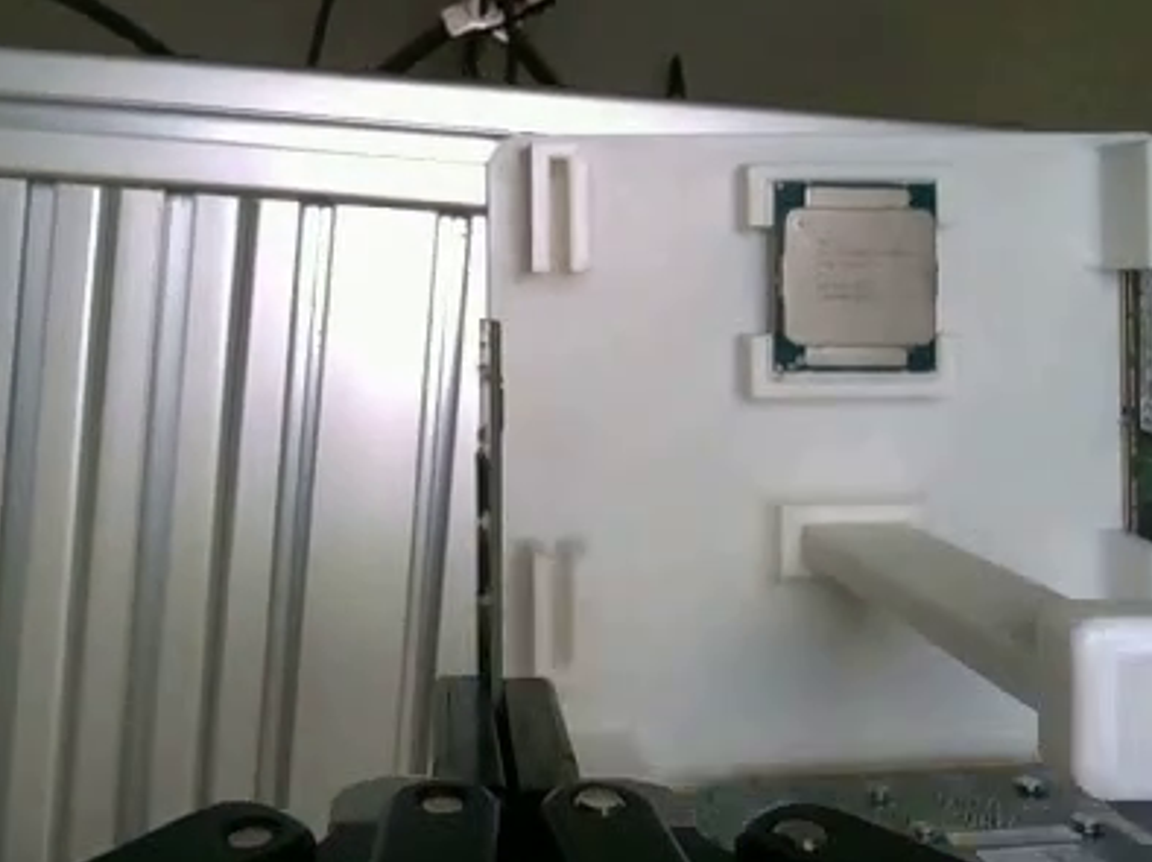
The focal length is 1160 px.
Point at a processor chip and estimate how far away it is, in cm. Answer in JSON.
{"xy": [855, 284], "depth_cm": 30.7}
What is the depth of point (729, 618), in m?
0.32
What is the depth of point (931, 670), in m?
0.32
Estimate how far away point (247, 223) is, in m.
0.33
